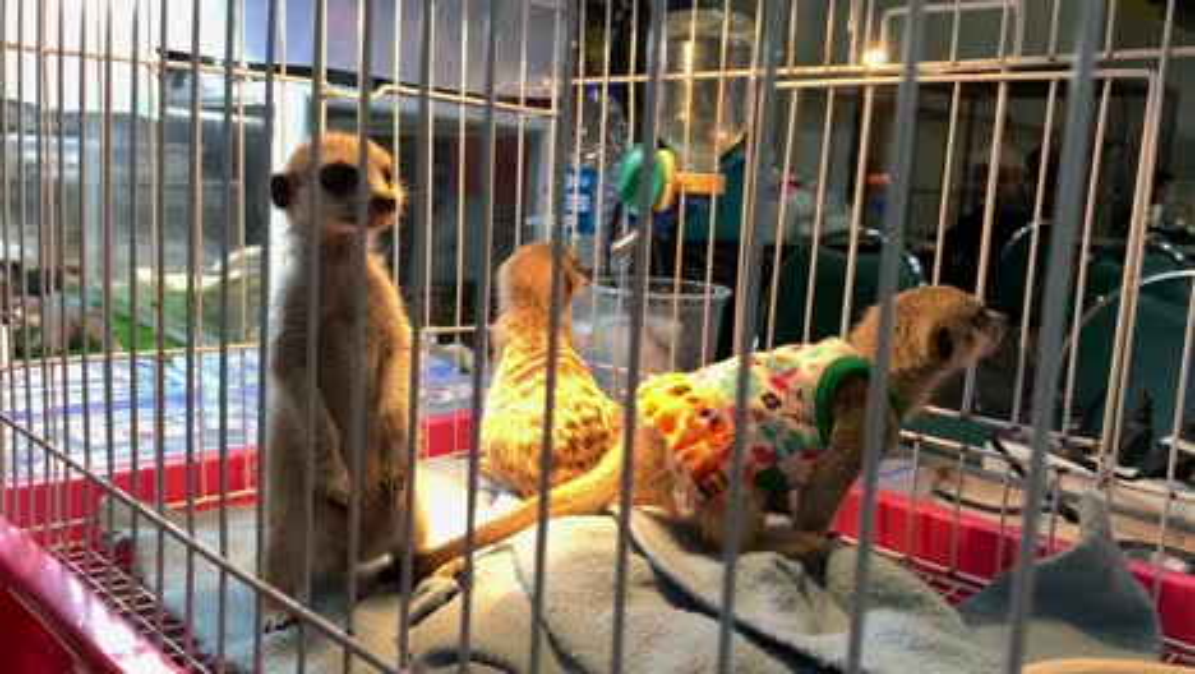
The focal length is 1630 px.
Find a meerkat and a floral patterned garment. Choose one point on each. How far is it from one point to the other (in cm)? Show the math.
Meerkat: at (774, 430), depth ≈ 109.3 cm
Floral patterned garment: at (769, 414), depth ≈ 109.1 cm
Offset across the image ≈ 1.1 cm
Depth offset = 109.3 - 109.1 = 0.2 cm
Distance = √(offset across the image² + depth offset²) = √(1.1² + 0.2²) = 1.1 cm
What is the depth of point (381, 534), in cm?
113.9
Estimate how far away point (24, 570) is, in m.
1.073
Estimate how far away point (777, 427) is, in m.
1.094
